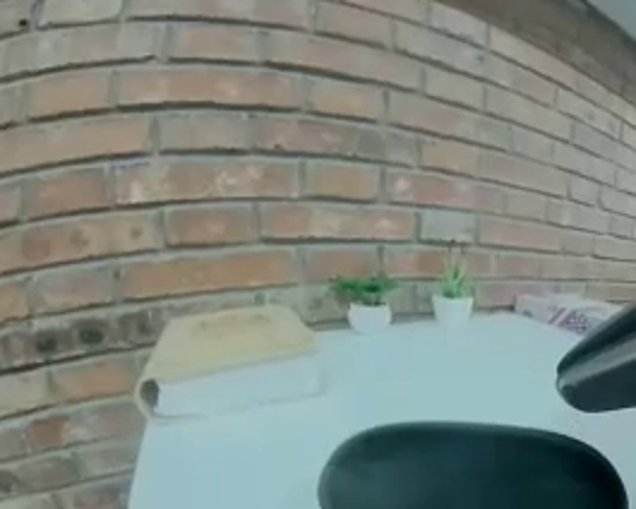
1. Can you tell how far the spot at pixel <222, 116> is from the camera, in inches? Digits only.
20.4
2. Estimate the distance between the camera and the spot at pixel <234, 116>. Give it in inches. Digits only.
20.5
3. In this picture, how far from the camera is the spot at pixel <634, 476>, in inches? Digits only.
5.8
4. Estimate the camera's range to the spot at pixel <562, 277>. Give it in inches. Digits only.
27.2
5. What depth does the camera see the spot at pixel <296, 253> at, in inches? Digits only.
21.6
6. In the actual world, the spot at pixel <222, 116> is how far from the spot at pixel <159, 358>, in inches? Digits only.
12.6
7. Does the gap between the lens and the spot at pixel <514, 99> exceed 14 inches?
Yep
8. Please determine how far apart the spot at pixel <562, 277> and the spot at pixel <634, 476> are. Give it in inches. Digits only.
25.4
